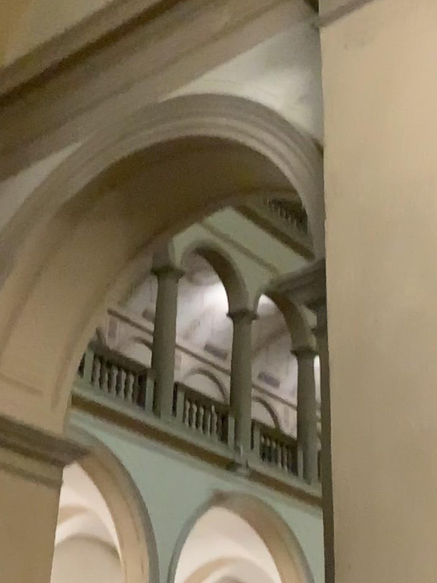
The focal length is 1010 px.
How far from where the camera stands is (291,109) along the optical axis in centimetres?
345

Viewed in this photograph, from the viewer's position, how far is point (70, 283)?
4.39m

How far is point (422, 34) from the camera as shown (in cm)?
287

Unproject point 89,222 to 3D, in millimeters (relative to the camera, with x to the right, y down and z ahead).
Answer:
(-554, -298, 4330)

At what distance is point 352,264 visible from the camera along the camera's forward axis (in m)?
2.71

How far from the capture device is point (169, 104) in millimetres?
3828

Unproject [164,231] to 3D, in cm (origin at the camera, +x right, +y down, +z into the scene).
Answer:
(-24, -26, 440)

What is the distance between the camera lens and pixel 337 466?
2478 mm

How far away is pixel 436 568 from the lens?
2.21 m

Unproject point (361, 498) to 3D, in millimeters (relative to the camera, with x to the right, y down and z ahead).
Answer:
(341, 495, 2397)

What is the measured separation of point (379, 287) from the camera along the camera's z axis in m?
2.61

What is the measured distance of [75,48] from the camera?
14.3 ft
